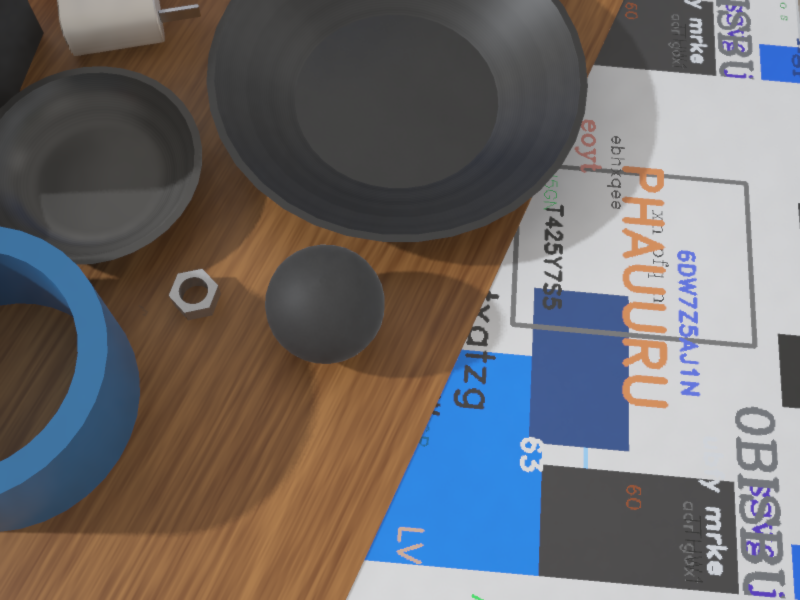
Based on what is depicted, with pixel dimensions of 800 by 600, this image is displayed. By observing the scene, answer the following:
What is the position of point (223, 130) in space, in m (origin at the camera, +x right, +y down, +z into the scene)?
(-0.068, -0.065, 0.372)

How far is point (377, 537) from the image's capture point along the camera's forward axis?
341 mm

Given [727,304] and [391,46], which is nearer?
[727,304]

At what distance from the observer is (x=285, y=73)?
1.320 feet

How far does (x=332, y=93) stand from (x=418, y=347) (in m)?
0.115

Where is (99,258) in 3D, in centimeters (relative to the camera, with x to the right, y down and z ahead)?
(-11.0, -1.5, 35.7)

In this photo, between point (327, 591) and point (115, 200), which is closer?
point (327, 591)

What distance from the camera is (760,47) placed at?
0.423 meters

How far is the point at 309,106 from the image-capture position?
40.0 cm

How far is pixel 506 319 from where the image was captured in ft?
1.222

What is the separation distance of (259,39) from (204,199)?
0.071m

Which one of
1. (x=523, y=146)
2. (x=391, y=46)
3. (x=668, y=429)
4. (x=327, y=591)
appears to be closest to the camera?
(x=327, y=591)

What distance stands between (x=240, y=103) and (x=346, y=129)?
0.044 m

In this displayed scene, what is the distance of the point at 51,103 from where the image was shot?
388 mm

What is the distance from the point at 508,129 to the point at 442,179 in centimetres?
3.5

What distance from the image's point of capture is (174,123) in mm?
385

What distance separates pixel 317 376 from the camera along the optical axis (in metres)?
0.361
